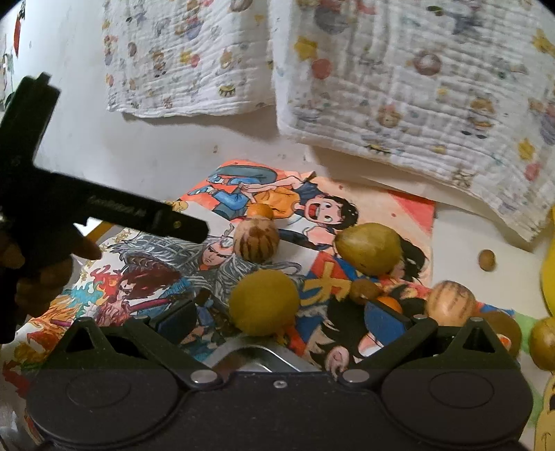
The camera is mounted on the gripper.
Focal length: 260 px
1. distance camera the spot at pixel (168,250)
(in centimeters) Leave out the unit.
29.7
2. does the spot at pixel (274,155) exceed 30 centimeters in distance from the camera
Yep
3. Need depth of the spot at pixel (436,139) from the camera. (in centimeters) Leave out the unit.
27.1
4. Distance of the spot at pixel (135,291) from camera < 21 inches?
Yep
